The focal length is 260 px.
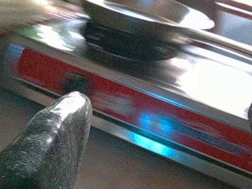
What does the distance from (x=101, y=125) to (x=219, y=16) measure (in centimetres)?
49.7

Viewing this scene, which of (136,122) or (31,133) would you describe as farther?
(136,122)

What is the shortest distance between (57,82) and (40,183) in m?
0.303

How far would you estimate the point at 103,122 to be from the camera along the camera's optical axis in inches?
13.44

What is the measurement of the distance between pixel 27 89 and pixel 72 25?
171mm

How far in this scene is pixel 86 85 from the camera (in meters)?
0.344

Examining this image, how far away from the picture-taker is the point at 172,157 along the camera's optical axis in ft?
1.055

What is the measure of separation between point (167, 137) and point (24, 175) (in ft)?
0.909

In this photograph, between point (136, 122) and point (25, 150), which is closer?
point (25, 150)

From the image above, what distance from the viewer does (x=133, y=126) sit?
1.095 feet

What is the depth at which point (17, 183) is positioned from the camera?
58 millimetres

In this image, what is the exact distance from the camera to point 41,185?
63mm

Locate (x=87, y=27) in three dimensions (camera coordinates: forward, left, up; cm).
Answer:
(41.1, 6.0, 10.6)

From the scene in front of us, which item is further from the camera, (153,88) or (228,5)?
(228,5)

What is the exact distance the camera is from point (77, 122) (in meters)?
0.086

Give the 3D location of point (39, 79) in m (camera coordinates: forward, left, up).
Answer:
(0.362, 0.118, 0.021)

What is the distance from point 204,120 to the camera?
12.17 inches
